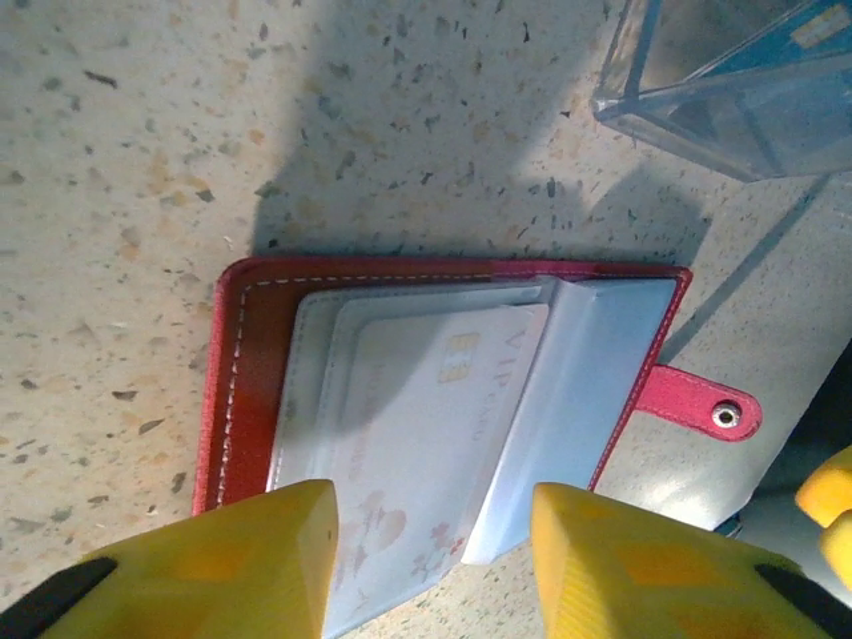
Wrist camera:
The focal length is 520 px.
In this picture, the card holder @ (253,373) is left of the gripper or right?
left
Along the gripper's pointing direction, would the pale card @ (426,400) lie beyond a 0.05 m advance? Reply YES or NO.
NO
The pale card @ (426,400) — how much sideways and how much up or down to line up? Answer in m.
left: 0.002 m and up: 0.008 m
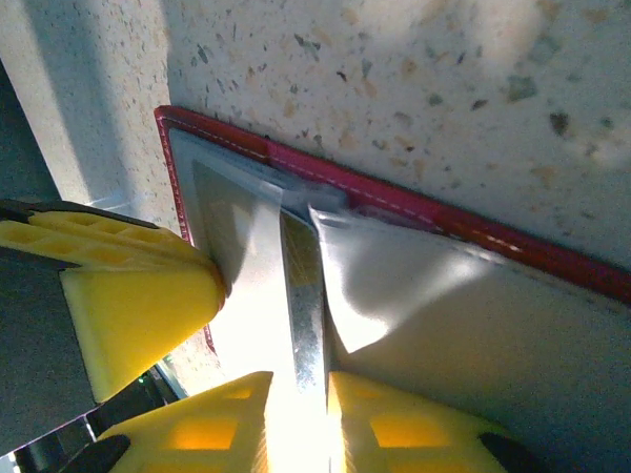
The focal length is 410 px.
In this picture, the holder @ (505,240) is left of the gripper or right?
right
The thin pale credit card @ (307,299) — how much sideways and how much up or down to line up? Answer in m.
right: 0.001 m and up: 0.020 m
